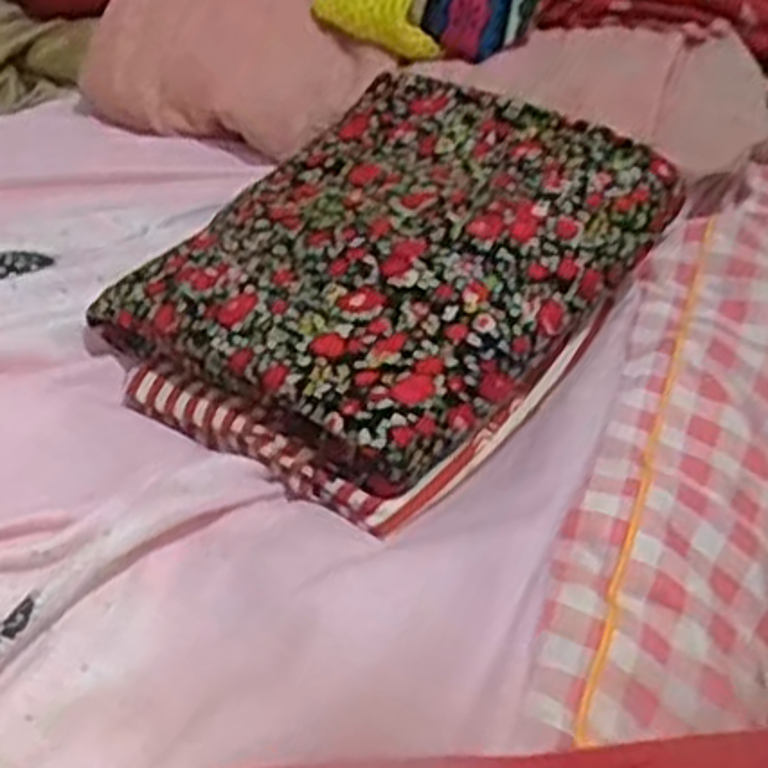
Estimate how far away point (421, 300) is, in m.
0.562
